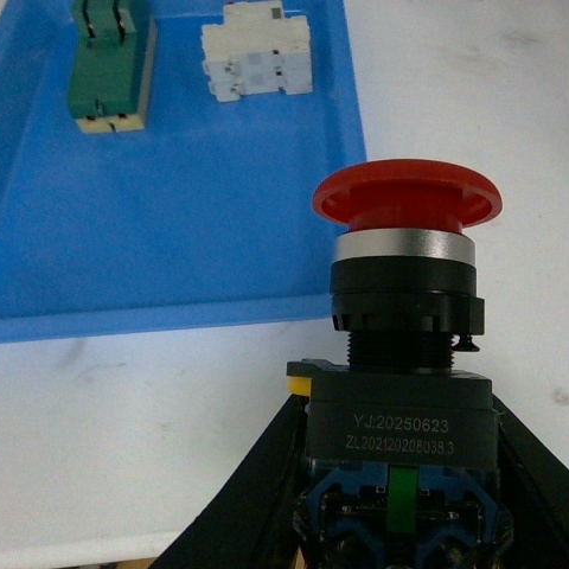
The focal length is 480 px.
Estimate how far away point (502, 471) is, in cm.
7.7
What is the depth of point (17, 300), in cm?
27.8
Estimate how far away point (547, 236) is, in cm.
30.7
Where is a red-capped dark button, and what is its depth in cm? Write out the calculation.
Position in the image: (406, 202)
Edge pixels: (314, 194), (500, 198)
Size in the image = √((500 - 314)² + (198 - 194)²) = 186 px
True size ≈ 3.4 cm
Distance from the camera = focal length · true size / size in the image = 480 · 3.4 / 186 = 8.8 cm
